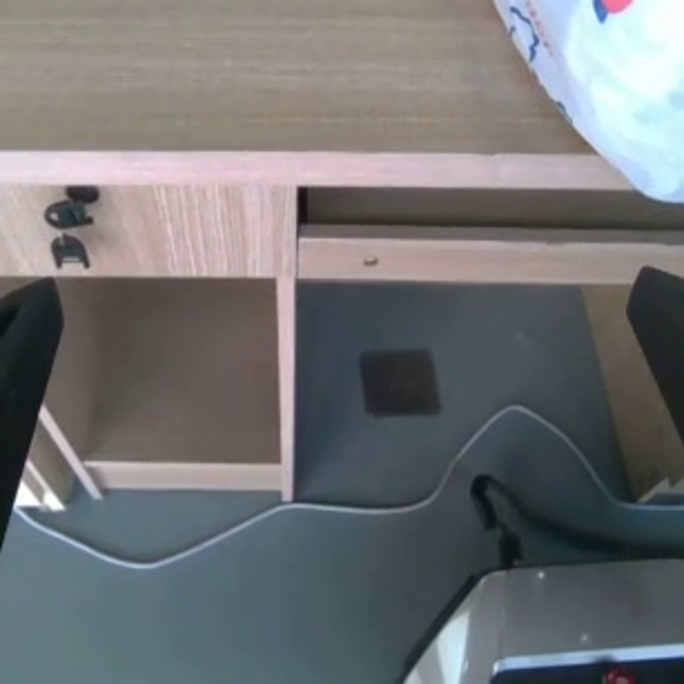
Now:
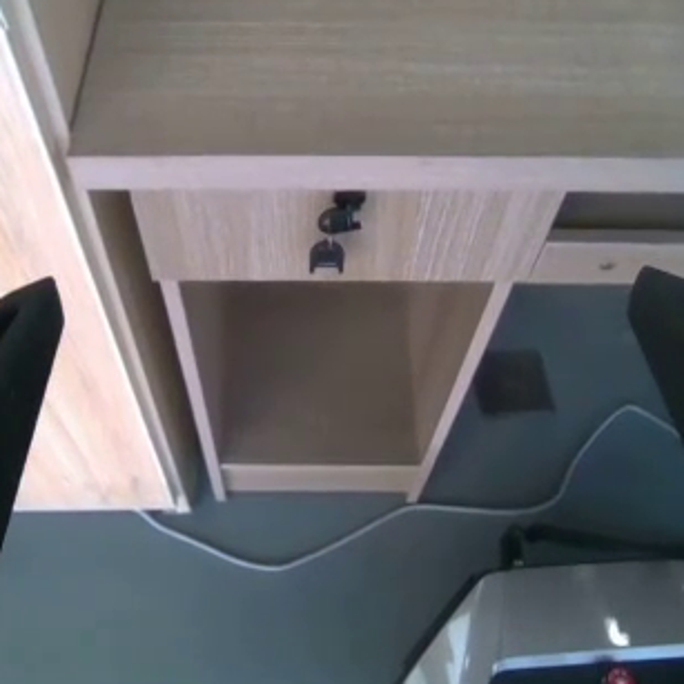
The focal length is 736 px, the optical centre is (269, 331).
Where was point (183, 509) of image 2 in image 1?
[56, 506]
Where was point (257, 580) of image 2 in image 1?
[125, 578]
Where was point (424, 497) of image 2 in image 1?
[299, 496]
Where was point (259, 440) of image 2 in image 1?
[123, 437]
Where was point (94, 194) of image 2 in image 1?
out of view
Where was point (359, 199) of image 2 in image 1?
[92, 194]
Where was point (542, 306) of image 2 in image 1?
[436, 306]
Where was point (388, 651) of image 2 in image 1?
[249, 649]
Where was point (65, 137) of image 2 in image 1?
out of view
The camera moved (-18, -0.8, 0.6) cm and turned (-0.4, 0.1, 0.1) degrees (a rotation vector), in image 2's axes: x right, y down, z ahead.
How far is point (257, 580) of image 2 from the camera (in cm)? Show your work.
Match in image 1: (125, 578)
Lens distortion: small
With the camera's turn undone = (125, 578) rotated by (0.4, -0.1, -0.1) degrees = (124, 573)
Parallax in x = 124 - 257 = -133 px
Pixels from centre = 124 - 269 = -145 px
Depth = (focal length * move right - pixels from centre * move ahead) / parallax = (736 * (-18) - (-145) * 0.6) / (-133) = (-13248 - (-87)) / (-133) = -13161 / (-133) = 99.0 cm
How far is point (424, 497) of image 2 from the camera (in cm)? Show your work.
Match in image 1: (299, 496)
Lens distortion: small
With the camera's turn undone = (299, 496) rotated by (0.4, -0.1, -0.1) degrees = (298, 491)
Parallax in x = 298 - 424 = -126 px
Pixels from centre = 298 - 269 = 29 px
Depth = (focal length * move right - pixels from centre * move ahead) / parallax = (736 * (-18) - 29 * 0.6) / (-126) = (-13248 - 17.4) / (-126) = -13265.4 / (-126) = 105.3 cm
